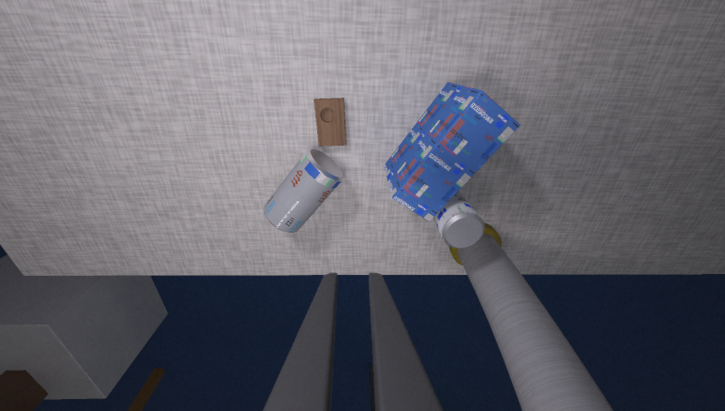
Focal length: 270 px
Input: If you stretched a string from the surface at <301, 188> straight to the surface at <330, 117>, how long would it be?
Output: 0.111 m
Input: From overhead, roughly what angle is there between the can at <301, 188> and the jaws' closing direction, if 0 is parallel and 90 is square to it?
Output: 50°
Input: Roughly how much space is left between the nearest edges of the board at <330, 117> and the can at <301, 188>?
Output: 0.006 m
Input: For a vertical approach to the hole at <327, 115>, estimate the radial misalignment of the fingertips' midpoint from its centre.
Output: 0.046 m
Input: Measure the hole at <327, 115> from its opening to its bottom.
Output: 0.006 m
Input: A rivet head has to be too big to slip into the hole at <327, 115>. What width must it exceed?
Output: 0.021 m
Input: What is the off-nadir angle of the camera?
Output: 28°
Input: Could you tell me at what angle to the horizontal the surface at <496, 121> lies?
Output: 0°
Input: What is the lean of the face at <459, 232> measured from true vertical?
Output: 90°
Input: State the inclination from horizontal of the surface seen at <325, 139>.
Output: 0°
